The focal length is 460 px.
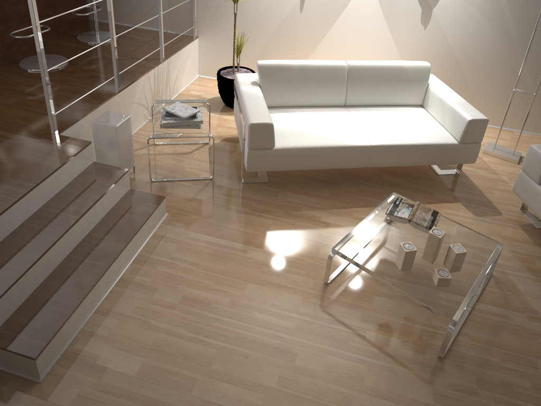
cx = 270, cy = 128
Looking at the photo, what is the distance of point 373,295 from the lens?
2.58m

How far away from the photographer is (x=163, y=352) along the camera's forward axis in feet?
7.17

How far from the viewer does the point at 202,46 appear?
5.00 metres

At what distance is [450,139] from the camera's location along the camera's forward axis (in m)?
3.45

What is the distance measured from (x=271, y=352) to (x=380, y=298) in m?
0.71

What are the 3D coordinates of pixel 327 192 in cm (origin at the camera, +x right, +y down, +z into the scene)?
(42, 47, 341)

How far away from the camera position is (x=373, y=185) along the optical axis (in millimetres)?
3520

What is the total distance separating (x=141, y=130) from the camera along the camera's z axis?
402 centimetres

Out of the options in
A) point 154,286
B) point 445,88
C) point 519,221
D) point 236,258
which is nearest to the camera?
point 154,286

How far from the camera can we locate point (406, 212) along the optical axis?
2.78 metres

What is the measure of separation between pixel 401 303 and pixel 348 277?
1.04 feet

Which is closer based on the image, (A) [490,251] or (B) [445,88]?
(A) [490,251]

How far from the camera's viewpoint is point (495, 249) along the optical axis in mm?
2608

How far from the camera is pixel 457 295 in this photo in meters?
2.29

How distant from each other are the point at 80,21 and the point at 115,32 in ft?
1.52

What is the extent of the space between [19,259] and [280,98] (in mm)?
2119

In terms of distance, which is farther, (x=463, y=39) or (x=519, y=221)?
(x=463, y=39)

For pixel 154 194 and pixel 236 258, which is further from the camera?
pixel 154 194

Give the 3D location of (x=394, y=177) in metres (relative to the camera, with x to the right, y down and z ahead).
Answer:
(0.98, 0.38, 3.64)

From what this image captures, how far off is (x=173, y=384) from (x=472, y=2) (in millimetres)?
3767

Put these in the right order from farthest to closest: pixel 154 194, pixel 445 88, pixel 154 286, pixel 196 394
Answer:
pixel 445 88, pixel 154 194, pixel 154 286, pixel 196 394

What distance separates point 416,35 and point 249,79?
1739 millimetres

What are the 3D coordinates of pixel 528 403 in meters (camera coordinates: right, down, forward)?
(1.16, 1.24, 2.09)
